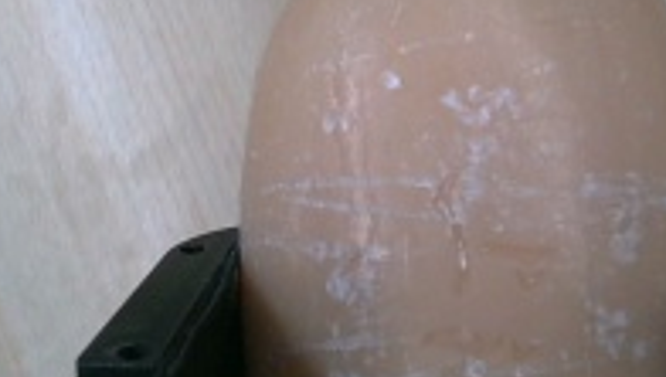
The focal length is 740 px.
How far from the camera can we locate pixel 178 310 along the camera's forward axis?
77 millimetres

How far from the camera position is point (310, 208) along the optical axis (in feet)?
0.256

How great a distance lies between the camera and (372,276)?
0.246 feet

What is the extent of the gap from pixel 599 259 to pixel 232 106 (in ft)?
0.285

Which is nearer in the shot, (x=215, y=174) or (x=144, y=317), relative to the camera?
(x=144, y=317)

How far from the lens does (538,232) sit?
0.072 metres

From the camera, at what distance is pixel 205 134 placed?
144mm

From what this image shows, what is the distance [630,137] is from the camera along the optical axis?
75mm

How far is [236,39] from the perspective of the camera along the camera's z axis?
0.469 feet

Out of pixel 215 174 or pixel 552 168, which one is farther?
pixel 215 174

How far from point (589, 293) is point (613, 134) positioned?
0.054 ft

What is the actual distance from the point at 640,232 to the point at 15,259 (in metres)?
0.119

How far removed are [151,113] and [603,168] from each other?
0.095 m

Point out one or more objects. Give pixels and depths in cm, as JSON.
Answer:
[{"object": "bar", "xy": [474, 263], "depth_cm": 7.3}]

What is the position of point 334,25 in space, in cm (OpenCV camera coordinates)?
(0.0, -1.7, 8.1)

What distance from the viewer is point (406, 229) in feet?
0.243

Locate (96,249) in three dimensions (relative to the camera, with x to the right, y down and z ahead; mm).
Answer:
(-45, 12, 146)
